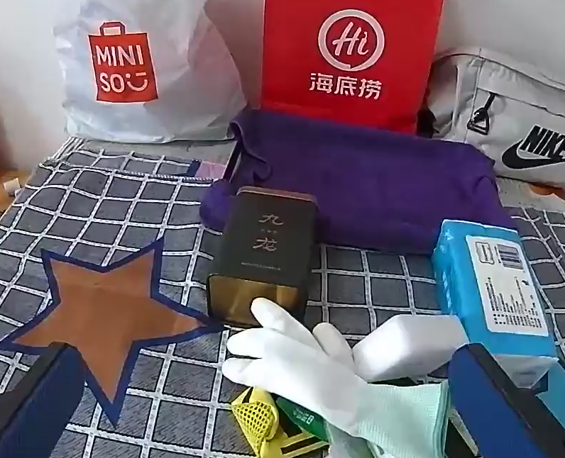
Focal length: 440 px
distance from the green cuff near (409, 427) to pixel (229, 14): 603 mm
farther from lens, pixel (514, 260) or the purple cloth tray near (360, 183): The purple cloth tray near (360, 183)
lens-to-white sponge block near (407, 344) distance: 274 mm
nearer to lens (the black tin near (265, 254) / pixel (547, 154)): The black tin near (265, 254)
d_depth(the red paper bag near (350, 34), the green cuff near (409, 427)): 268 mm
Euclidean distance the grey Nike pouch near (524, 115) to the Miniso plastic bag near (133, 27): 531 mm
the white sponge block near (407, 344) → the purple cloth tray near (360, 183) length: 295 mm
